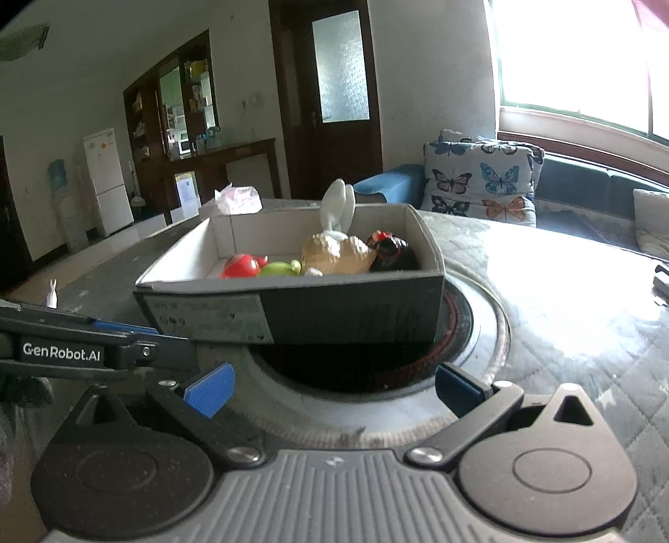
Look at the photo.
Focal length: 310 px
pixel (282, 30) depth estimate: 73.0 inches
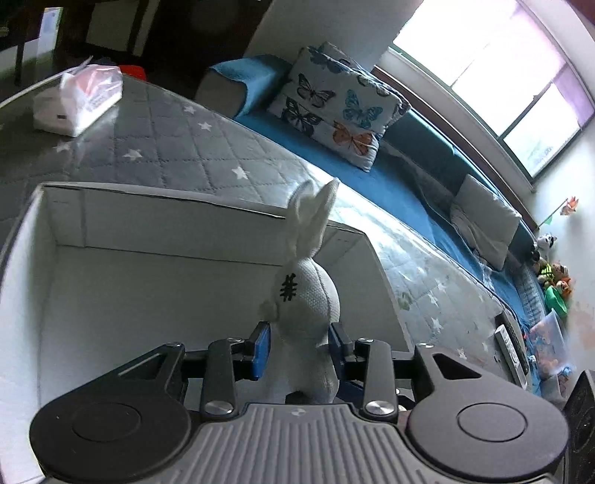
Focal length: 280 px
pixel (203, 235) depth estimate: 8.1 inches
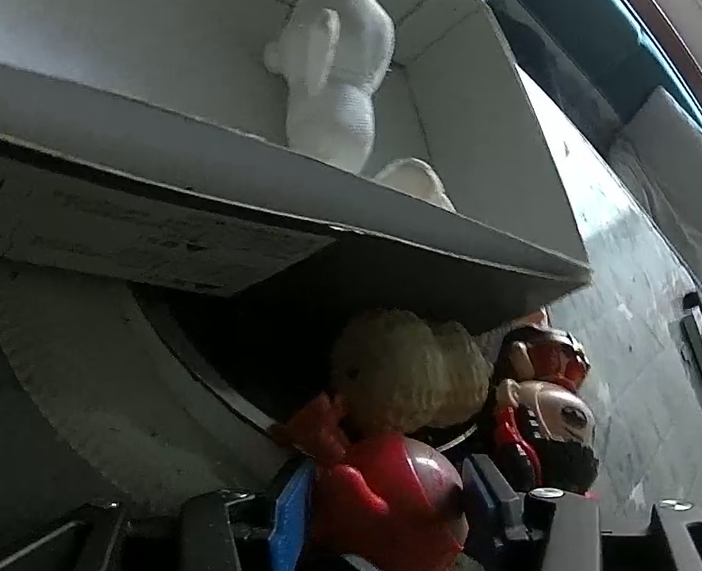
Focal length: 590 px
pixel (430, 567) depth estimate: 5.5 inches
